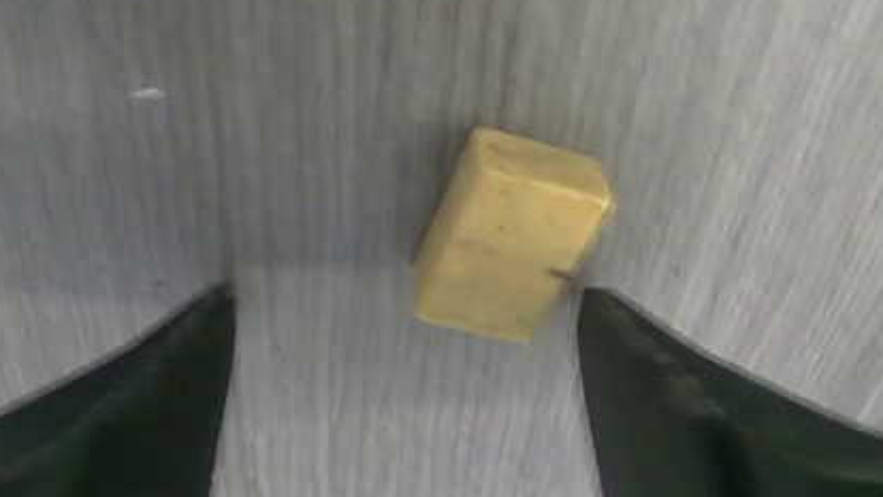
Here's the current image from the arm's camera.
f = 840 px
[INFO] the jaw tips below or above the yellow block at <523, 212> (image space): Below.
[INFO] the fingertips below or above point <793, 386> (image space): Above.
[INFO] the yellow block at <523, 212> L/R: Right.
